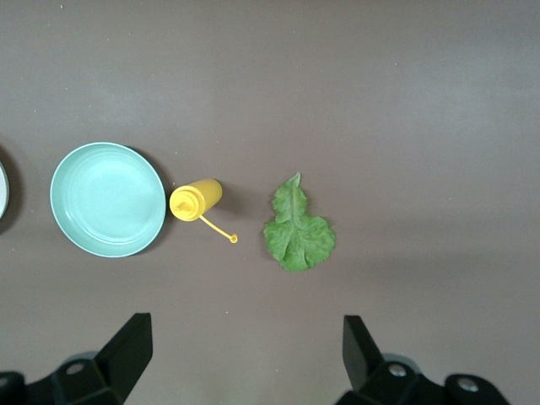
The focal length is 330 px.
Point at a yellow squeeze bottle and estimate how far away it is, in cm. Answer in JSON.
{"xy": [197, 200], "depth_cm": 42.0}
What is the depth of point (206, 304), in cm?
60.3
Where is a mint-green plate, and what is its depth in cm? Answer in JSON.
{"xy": [108, 199], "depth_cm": 56.6}
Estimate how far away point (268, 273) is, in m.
0.589
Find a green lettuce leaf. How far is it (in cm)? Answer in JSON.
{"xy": [297, 232], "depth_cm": 56.2}
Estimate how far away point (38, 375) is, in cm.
63.8
